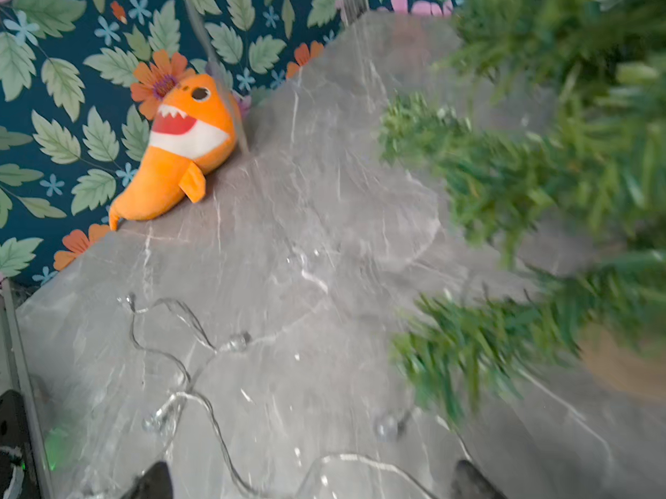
Q1. Would you say the orange shark plush is left or right of the gripper? Tell me briefly.
A1. Going by the photo, left.

Q2. To point my fingers straight at the orange shark plush, up or down in my image? Tell me briefly.
A2. Up, toward the orange shark plush.

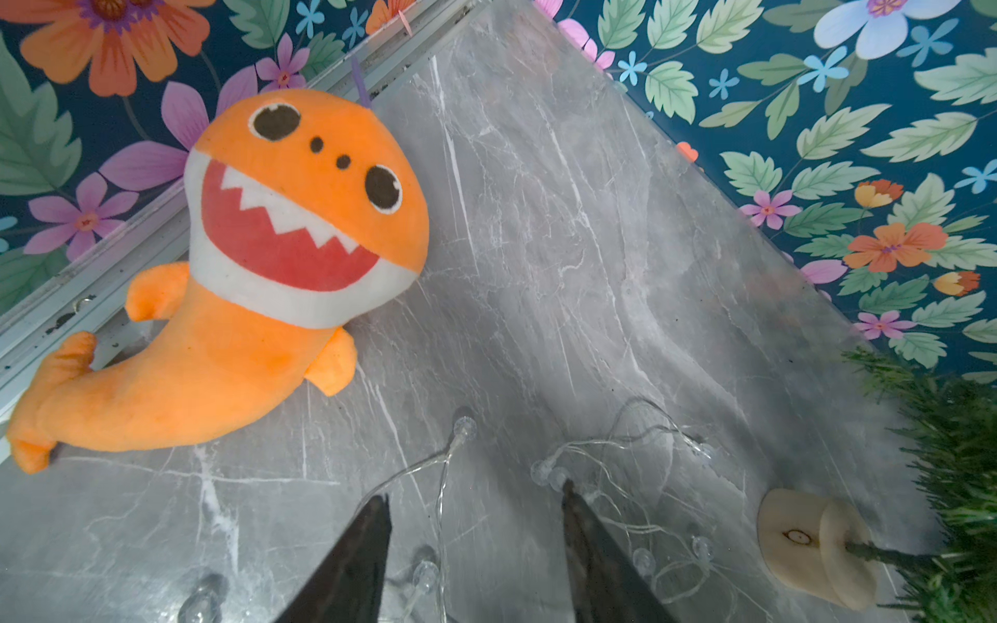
Q3. Would you say the orange shark plush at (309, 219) is left or right of the gripper? Tell me briefly.
A3. Going by the photo, left.

Q4. To point my fingers straight at the orange shark plush, up or down in my image? Tell me briefly.
A4. Up, toward the orange shark plush.

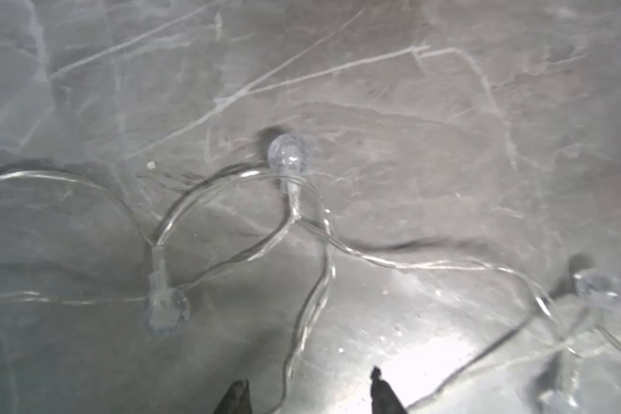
Q5. Would you say the bulb at (286, 148) is left or right of the gripper? Tell me briefly.
A5. Going by the photo, left.

Q6. To point my fingers straight at the bulb at (286, 148), up or down in my image? Tell me briefly.
A6. Up, toward the bulb at (286, 148).

